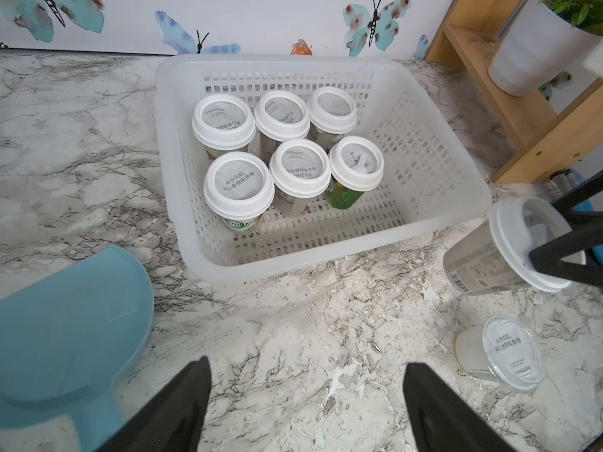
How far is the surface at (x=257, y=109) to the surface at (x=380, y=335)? 296mm
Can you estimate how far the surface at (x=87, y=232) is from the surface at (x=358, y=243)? 299mm
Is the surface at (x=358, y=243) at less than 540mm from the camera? yes
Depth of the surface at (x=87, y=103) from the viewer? 369mm
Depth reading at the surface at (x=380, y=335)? 307mm
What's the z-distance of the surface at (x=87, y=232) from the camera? 290mm
